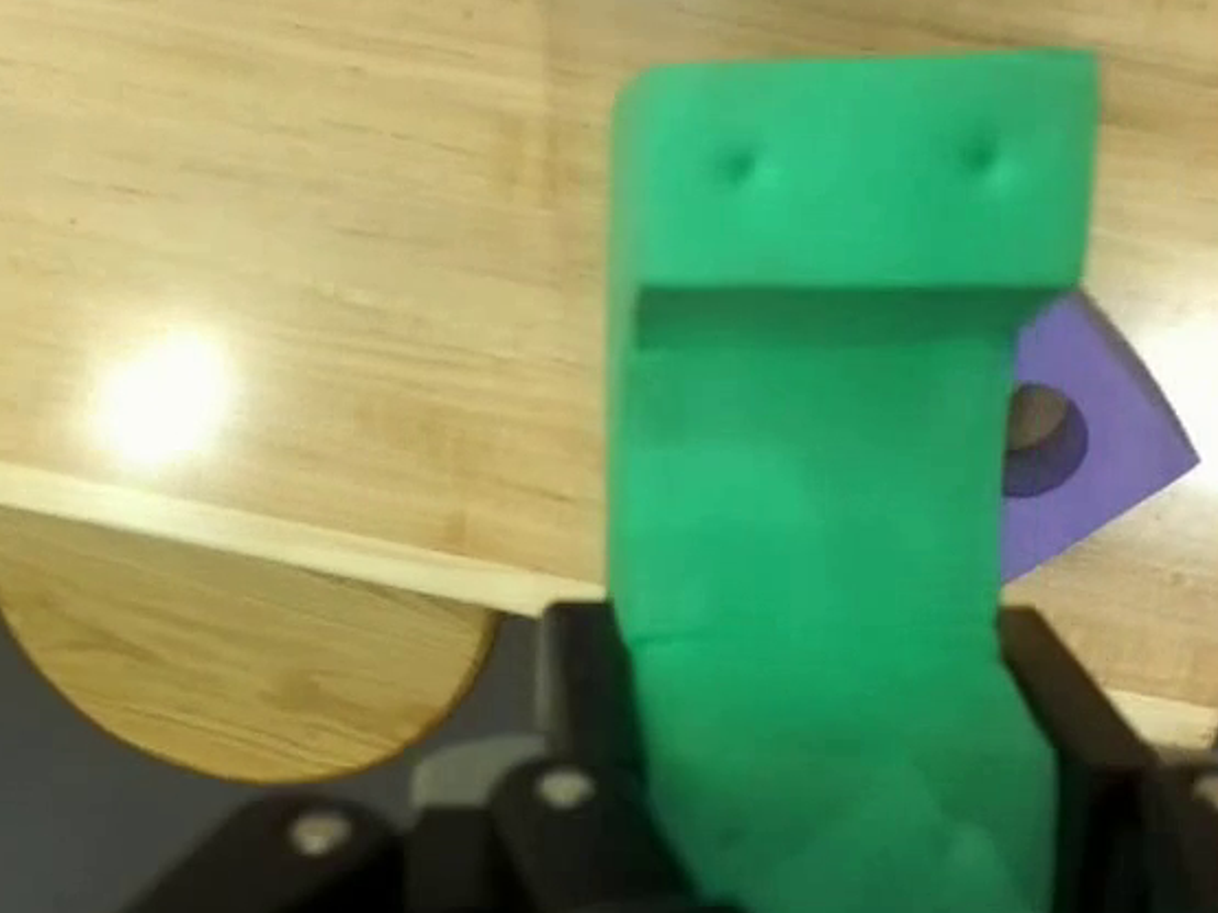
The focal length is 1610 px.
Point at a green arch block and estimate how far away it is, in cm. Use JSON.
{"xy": [850, 472], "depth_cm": 15.3}
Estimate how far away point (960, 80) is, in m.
0.13
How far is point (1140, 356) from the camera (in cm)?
49.7
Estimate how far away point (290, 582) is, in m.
0.97
